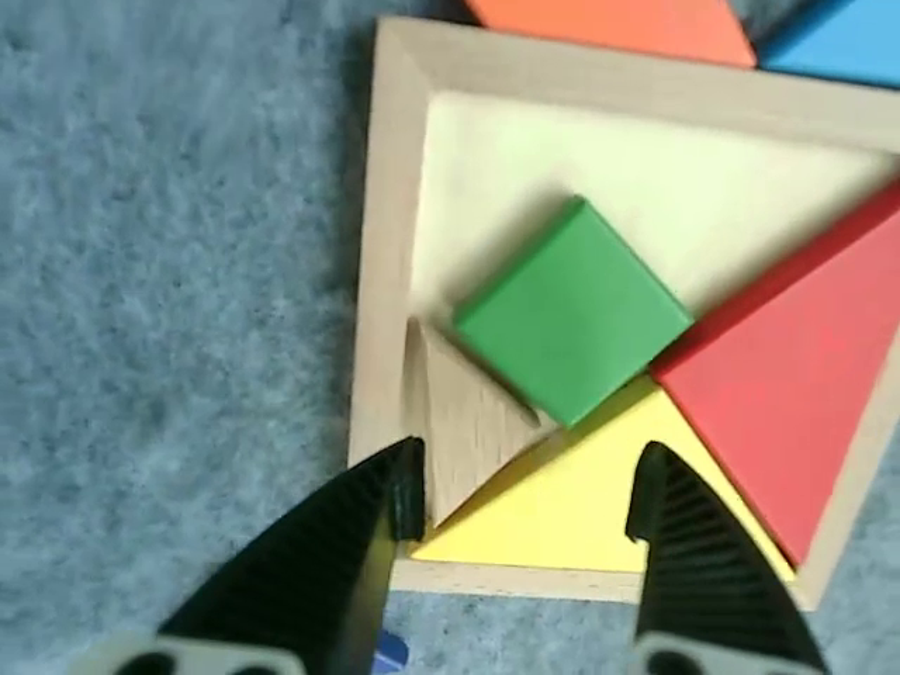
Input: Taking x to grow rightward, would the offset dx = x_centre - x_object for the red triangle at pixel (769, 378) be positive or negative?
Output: negative
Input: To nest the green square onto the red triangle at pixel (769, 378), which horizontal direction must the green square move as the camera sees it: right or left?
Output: right
